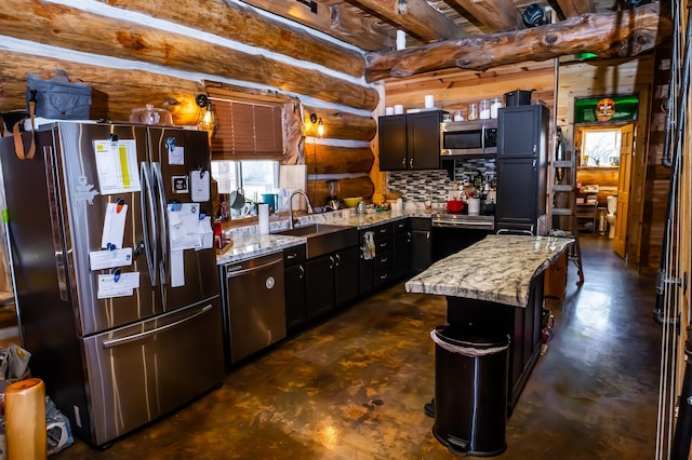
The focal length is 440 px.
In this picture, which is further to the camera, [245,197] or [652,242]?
[652,242]

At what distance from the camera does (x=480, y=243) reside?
3.49 metres

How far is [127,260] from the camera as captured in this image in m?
2.47

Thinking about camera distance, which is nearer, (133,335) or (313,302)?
(133,335)

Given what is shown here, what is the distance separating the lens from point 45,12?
264 centimetres

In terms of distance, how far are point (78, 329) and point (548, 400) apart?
2858 millimetres

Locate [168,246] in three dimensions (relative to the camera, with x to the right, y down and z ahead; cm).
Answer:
(-107, 10, 268)

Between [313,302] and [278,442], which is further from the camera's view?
[313,302]

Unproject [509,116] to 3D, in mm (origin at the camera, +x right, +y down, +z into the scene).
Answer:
(1824, -1270, 4953)

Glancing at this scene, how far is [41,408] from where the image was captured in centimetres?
228

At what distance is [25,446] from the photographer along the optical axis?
7.23 feet

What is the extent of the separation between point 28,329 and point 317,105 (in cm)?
357

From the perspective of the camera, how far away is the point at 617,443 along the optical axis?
2.45 m

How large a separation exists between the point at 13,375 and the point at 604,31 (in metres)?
5.52

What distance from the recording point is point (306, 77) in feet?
15.6

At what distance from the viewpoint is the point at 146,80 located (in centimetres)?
323

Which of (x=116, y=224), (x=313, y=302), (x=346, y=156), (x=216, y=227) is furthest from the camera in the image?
(x=346, y=156)

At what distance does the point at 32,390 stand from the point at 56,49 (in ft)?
6.75

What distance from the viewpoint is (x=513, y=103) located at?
4992 millimetres

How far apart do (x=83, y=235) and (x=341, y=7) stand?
12.3ft

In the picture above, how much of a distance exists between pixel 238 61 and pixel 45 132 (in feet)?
6.64

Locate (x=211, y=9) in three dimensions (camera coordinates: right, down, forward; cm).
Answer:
(-107, -176, 354)

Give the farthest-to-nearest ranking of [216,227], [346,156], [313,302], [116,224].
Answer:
[346,156], [313,302], [216,227], [116,224]
